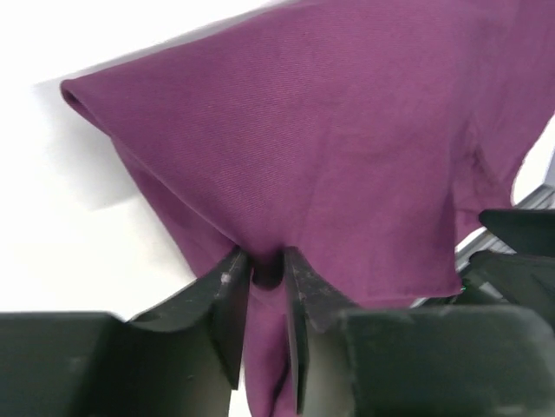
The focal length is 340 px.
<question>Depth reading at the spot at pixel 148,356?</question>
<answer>31 mm</answer>
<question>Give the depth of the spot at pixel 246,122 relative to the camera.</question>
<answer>143 mm</answer>
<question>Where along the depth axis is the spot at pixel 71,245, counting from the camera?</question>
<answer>163 mm</answer>
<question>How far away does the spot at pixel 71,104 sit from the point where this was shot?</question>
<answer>129 mm</answer>
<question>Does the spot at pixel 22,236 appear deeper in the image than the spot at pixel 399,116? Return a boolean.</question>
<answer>false</answer>
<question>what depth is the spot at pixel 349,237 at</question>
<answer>232 mm</answer>
